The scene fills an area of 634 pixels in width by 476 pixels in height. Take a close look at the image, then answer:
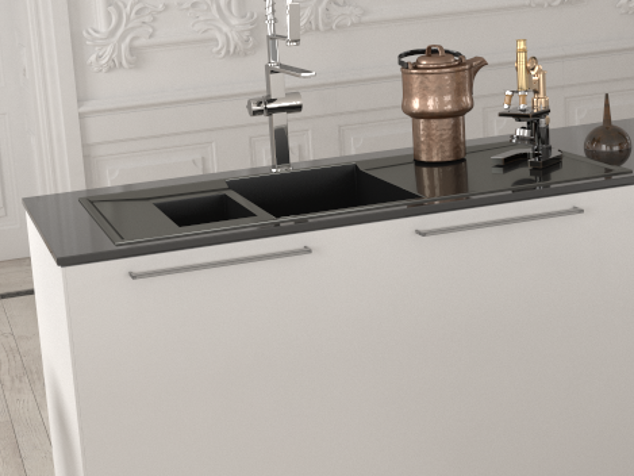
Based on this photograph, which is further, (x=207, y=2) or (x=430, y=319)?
(x=207, y=2)

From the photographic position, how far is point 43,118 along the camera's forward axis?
5.10 m

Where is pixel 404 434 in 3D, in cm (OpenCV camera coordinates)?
(18, 42, 264)

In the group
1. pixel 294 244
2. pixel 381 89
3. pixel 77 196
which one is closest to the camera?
pixel 294 244

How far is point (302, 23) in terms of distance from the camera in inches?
212

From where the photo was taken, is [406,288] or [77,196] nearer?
[406,288]

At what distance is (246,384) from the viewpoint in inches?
97.9

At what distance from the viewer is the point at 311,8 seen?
5.37 m

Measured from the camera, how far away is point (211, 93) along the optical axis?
5.30 meters

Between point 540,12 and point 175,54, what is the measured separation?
70.8 inches

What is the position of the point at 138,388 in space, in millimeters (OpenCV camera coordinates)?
(-360, 304, 2407)

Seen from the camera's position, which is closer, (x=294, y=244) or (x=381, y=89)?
(x=294, y=244)

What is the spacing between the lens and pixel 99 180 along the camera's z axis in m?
5.25

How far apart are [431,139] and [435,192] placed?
1.02 ft

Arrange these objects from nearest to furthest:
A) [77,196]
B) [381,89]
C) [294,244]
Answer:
1. [294,244]
2. [77,196]
3. [381,89]

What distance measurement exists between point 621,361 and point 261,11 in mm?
3008

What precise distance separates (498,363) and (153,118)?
292cm

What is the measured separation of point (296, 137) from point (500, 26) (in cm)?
113

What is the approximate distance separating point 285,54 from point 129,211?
9.44 feet

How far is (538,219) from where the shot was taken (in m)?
2.64

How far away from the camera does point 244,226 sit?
2.45 metres

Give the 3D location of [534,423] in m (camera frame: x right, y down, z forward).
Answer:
(0.47, 0.41, 2.74)

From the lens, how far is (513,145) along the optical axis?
3130 millimetres
